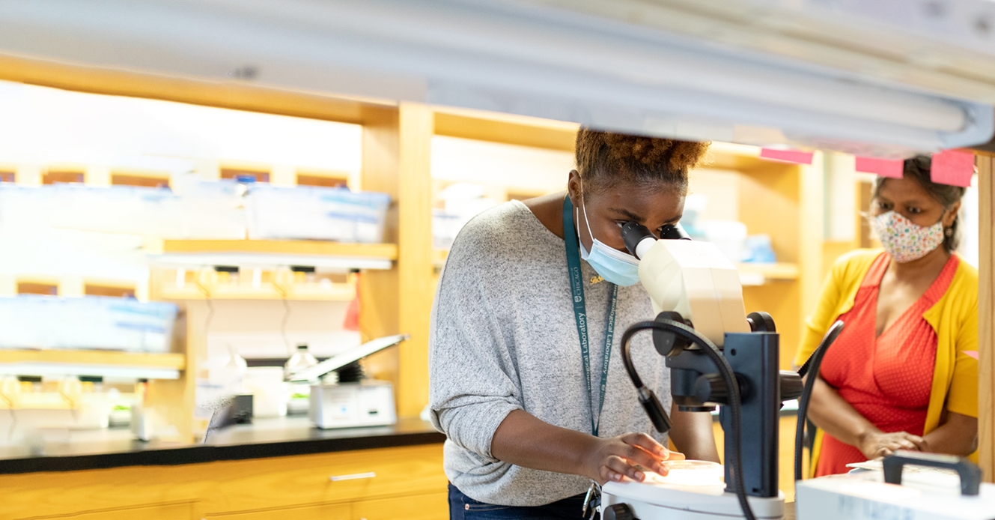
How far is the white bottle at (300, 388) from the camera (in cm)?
297.3
